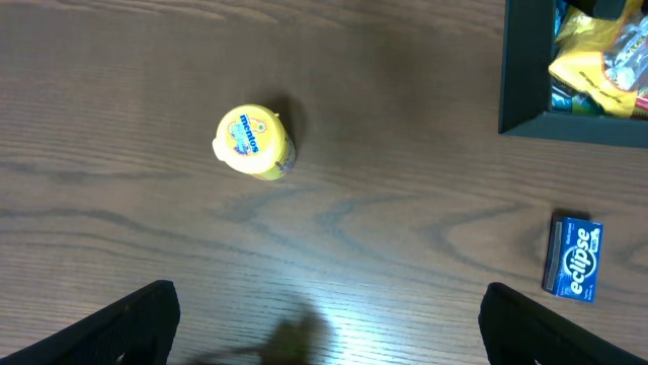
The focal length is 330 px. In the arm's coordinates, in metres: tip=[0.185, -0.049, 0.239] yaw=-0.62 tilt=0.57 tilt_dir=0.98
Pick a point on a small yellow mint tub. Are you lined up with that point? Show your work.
Small yellow mint tub: pixel (253, 145)
Where the gripper would land: (329, 241)
Gap right in the image ≈ -0.060 m
Gap up in the image ≈ 0.080 m
Image right, in the arm's axes = (cos(yaw), sin(yaw)) = (cos(-0.62), sin(-0.62)) = (0.814, -0.581)
Image up, in the arm's axes = (-sin(yaw), cos(yaw)) = (0.581, 0.814)
Move = gap right * image right + gap up * image up = -0.060 * (0.814, -0.581) + 0.080 * (0.581, 0.814) = (-0.002, 0.100) m
New position = tip + move = (0.185, -0.049) + (-0.002, 0.100) = (0.183, 0.051) m
Distance to move = sqrt((-0.002)^2 + 0.100^2) = 0.100 m
Lined up (within 0.02 m)? 0.100 >= 0.02, so no
